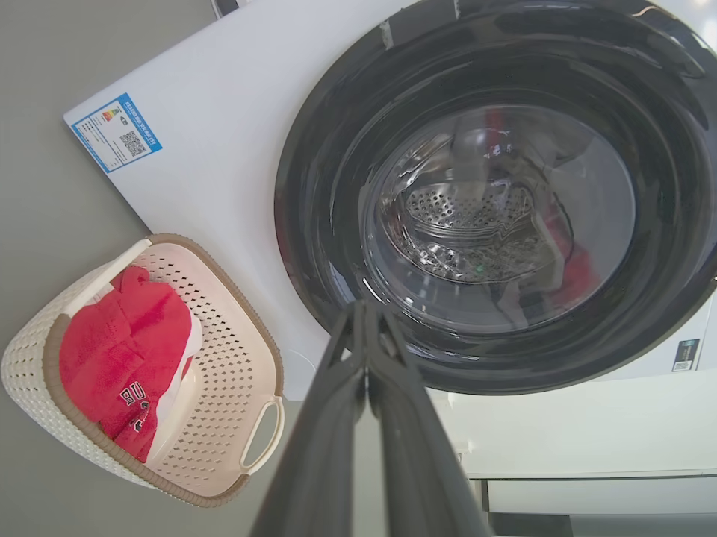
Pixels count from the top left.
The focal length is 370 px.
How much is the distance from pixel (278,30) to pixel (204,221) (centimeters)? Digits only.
27.0

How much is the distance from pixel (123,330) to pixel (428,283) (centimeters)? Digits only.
35.7

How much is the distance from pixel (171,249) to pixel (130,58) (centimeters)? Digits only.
35.2

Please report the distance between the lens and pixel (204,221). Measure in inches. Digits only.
19.7

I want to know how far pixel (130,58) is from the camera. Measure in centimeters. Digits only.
55.2

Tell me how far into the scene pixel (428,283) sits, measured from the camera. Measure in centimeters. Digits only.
49.3

